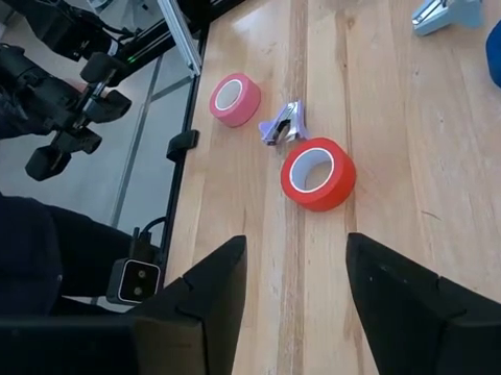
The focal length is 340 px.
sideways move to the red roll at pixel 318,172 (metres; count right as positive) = 0.04
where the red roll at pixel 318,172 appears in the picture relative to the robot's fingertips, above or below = above
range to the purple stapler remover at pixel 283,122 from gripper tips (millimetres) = 249
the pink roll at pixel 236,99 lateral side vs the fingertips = left
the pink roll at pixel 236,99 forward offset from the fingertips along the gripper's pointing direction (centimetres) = 31
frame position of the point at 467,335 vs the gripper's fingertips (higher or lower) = lower
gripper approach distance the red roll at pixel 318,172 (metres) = 0.19
